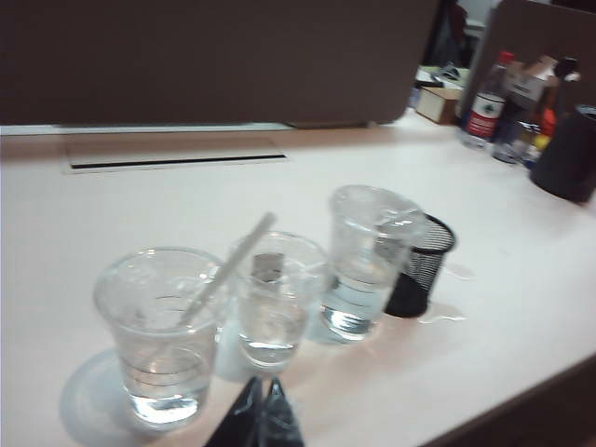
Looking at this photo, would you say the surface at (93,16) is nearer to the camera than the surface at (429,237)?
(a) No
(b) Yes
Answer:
(a)
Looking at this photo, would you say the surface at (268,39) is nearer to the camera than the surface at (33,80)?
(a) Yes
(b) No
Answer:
(b)
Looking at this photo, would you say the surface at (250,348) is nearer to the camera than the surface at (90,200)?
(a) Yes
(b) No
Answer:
(a)
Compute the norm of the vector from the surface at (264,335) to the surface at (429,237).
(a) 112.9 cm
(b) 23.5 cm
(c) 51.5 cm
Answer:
(b)
